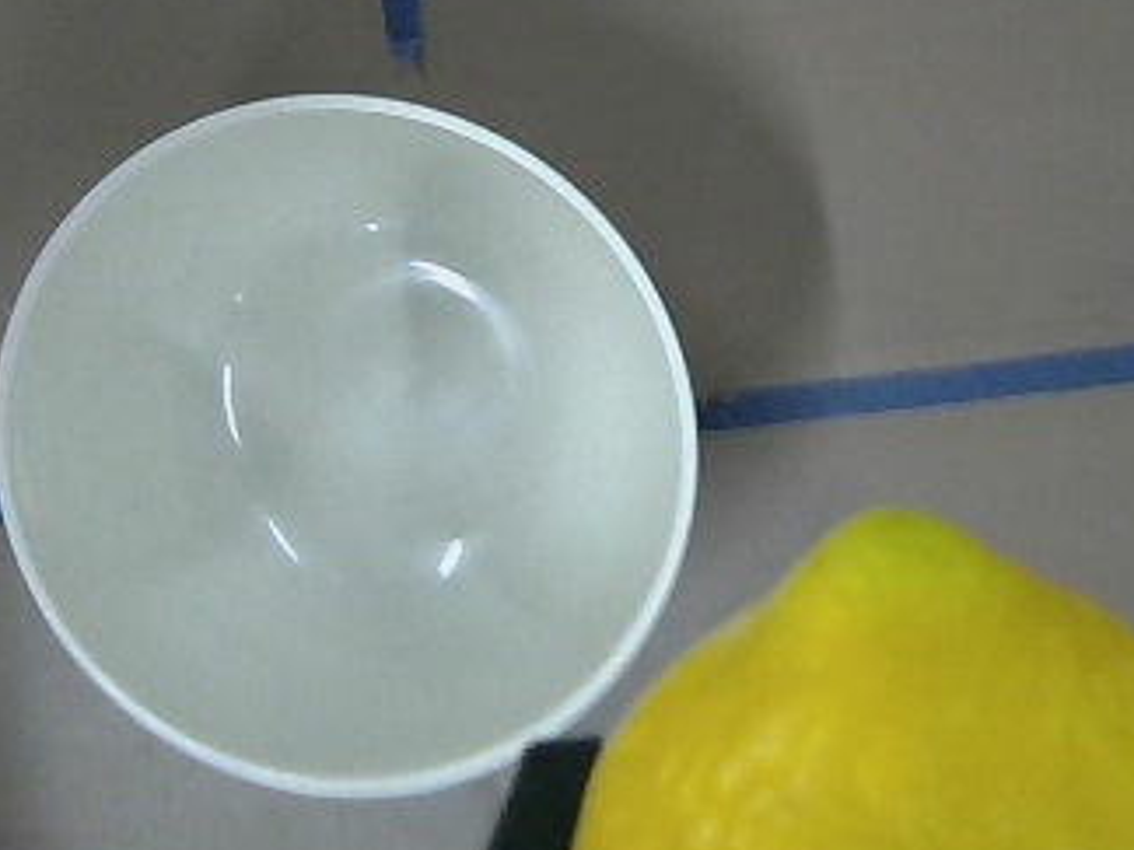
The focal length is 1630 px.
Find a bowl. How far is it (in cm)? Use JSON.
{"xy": [348, 407], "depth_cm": 41.4}
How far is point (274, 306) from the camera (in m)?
0.408
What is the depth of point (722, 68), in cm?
40.8
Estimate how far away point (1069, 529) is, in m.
0.417
